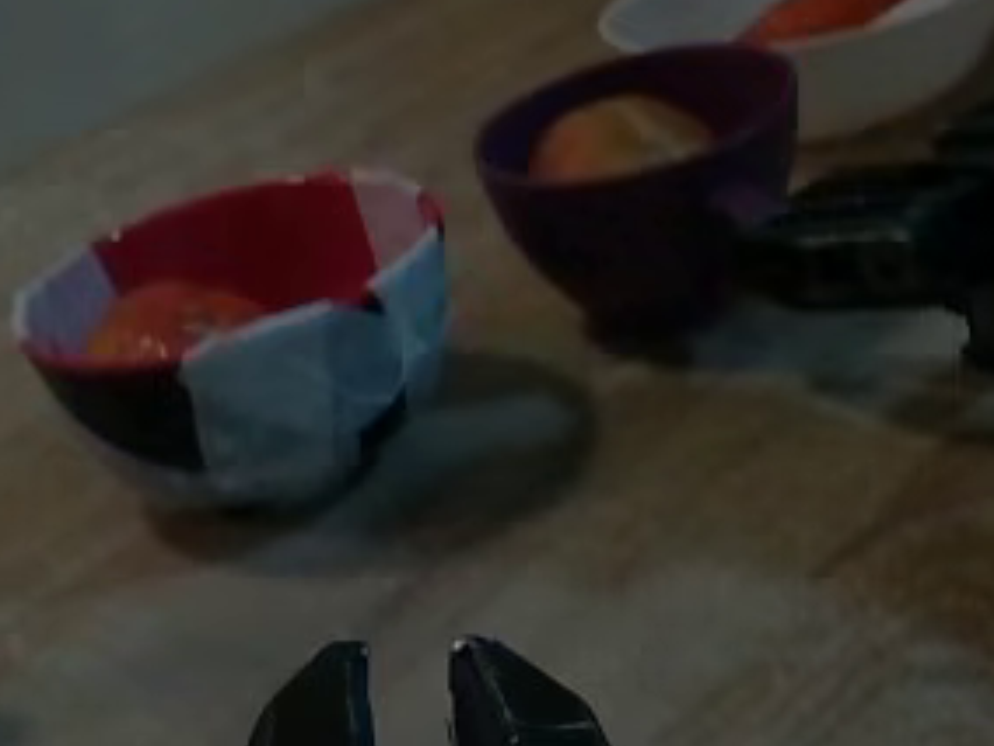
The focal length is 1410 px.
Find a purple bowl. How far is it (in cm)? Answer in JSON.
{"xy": [635, 250], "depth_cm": 41.7}
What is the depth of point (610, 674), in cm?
32.0
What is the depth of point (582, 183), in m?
0.41
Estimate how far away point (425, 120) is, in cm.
70.6
